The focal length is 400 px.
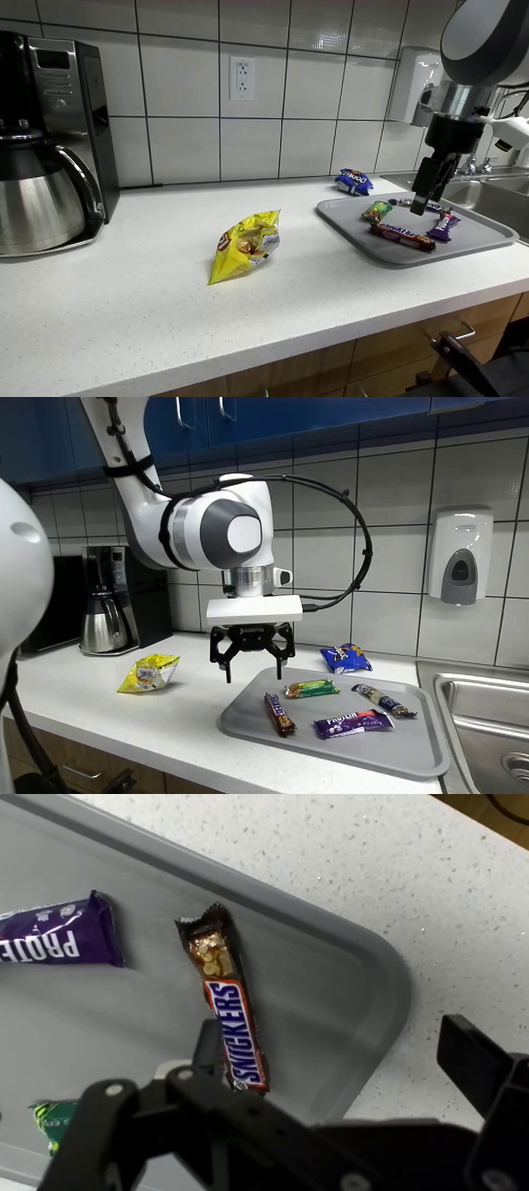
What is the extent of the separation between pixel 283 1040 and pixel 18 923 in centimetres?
18.7

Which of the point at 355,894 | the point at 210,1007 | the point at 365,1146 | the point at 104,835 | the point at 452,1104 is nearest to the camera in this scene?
the point at 365,1146

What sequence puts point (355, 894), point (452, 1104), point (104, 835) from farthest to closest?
point (452, 1104), point (355, 894), point (104, 835)

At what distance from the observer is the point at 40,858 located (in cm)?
23.8

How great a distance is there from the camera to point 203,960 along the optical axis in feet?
0.786

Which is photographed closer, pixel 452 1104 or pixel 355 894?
pixel 355 894

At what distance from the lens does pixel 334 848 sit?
0.787 feet

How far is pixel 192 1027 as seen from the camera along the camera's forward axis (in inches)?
11.38

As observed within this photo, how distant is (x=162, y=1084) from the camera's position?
11.7 cm

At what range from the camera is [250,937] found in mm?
261

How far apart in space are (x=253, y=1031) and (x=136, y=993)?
87mm

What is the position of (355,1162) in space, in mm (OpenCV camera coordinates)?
(17, 31, 74)

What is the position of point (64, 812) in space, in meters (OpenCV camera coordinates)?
(-0.107, -0.096, 0.213)

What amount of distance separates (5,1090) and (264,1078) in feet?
0.674

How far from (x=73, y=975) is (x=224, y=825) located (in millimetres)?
141

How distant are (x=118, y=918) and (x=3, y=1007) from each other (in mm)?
110

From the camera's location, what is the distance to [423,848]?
24.1 centimetres

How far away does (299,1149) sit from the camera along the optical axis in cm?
7.8

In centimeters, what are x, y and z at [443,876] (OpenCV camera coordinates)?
(10.9, -7.1, 24.8)

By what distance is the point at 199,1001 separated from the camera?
280 mm

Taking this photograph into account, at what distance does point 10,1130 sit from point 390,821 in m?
0.365

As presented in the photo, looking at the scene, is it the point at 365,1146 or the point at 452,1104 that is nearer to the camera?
the point at 365,1146

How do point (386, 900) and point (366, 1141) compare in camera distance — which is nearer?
point (366, 1141)
